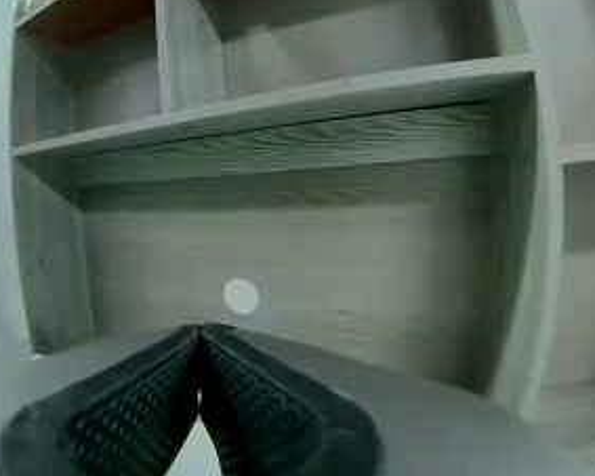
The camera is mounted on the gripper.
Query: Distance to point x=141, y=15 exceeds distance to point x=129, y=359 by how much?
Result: ~28.3 centimetres
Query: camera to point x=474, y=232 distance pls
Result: ~34.8 centimetres
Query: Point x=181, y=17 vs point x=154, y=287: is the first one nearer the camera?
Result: yes
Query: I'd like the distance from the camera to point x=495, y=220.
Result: ~33.2 centimetres
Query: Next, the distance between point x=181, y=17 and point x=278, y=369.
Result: ~33.9 centimetres
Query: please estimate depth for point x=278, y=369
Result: ~8.4 centimetres
